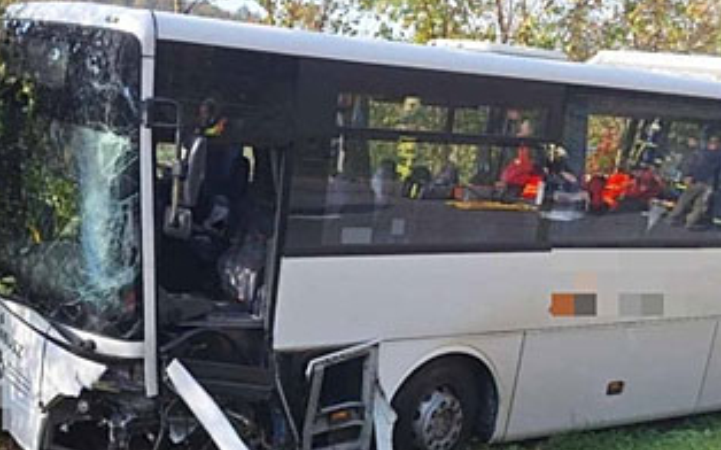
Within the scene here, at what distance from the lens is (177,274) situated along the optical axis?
606cm

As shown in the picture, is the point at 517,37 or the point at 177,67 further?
the point at 517,37

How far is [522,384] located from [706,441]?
134cm

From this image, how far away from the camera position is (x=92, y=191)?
5449mm

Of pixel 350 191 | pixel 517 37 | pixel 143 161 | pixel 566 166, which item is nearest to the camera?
pixel 143 161

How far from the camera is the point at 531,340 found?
7240 mm

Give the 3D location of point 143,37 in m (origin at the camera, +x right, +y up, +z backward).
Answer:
(-1.13, 0.97, -5.11)

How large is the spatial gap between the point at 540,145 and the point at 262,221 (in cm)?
219

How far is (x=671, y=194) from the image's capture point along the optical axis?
26.5 feet

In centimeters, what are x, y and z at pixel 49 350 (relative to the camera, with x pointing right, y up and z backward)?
(-177, -71, -547)

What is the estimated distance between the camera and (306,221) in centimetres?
589

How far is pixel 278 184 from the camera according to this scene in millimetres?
5822

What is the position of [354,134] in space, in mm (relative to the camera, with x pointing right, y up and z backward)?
(-41, 543, -6028)

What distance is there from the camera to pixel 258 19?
14239mm

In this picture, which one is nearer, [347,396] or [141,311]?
[141,311]

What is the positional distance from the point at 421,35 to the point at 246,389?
9.27 m

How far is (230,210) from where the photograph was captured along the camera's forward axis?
6.20m

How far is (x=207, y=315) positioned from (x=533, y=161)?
263 centimetres

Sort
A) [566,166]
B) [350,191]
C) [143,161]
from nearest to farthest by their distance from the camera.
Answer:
1. [143,161]
2. [350,191]
3. [566,166]

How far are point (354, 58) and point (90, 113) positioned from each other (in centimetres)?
161

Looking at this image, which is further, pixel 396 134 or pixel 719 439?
pixel 719 439

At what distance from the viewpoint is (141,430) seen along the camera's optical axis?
5.47 meters

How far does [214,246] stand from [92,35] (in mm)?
1549
